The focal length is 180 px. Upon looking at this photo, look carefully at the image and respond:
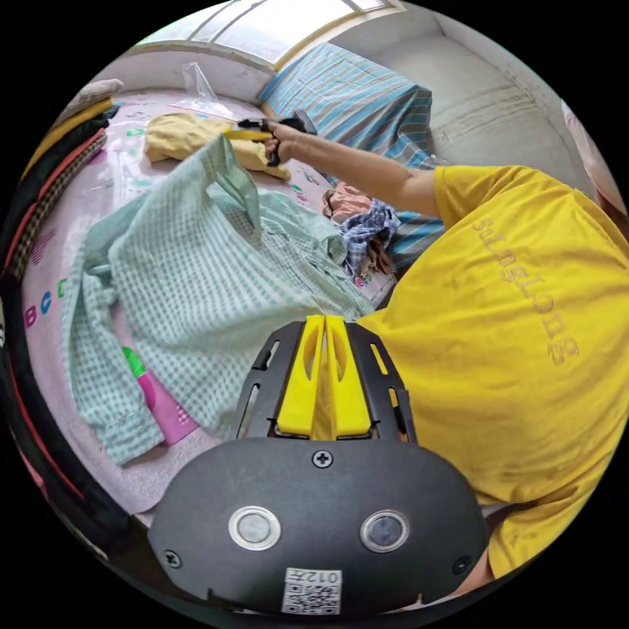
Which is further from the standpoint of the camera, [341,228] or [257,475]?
[341,228]

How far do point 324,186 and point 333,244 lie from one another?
0.790 metres

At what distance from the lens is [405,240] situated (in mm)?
1265

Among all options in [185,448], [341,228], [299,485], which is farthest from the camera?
[341,228]

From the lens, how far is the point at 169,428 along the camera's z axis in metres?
0.236

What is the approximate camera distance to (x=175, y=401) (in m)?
0.262

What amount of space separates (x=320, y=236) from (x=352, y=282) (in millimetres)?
254

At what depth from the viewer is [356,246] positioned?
86.9 cm

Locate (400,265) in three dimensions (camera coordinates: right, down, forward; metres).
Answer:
(0.681, -0.452, 1.383)

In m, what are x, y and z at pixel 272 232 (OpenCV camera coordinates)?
(-0.165, -0.326, 0.624)

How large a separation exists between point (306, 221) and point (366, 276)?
45.8cm

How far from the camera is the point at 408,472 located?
0.138 ft

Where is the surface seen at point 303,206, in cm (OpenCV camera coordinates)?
(-7.2, -58.4, 83.5)

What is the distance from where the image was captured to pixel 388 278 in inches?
50.28

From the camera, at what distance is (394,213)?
1013mm

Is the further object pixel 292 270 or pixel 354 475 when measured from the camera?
pixel 292 270

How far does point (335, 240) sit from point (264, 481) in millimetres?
898

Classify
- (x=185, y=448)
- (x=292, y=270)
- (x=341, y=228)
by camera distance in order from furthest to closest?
(x=341, y=228) → (x=292, y=270) → (x=185, y=448)

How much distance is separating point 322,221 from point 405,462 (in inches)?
38.35

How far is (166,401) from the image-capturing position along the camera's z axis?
0.822 ft

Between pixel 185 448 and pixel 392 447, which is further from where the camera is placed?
pixel 185 448

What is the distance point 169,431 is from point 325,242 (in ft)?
2.741

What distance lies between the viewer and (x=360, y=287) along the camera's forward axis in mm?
908
